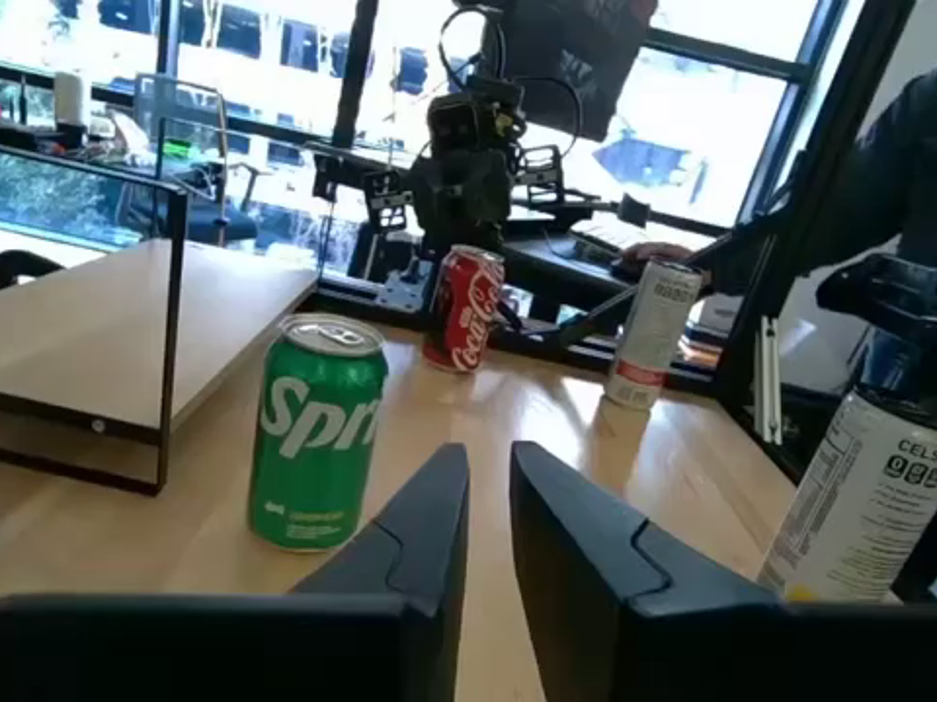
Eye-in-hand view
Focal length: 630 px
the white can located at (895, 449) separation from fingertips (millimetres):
289
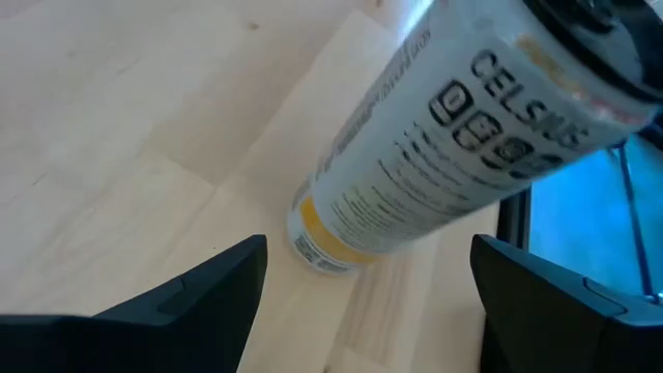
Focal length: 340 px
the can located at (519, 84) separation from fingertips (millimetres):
65
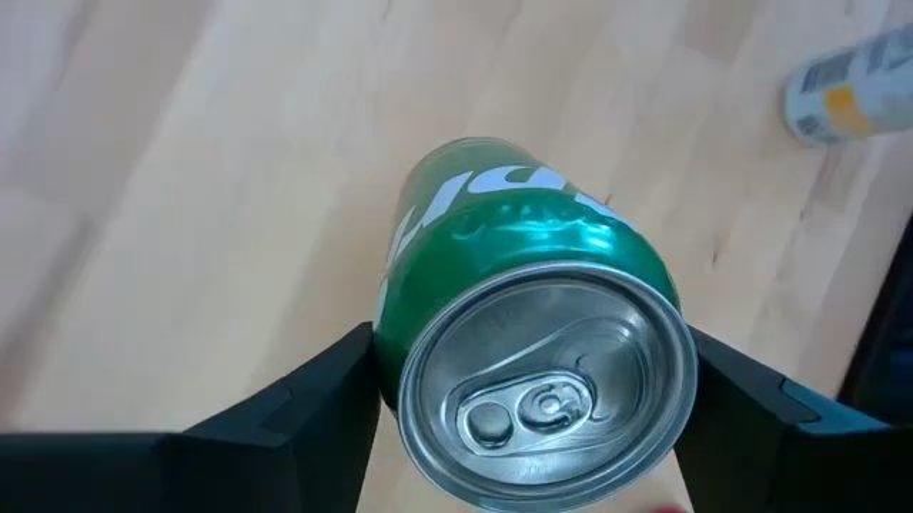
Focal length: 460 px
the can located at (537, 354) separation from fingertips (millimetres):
30
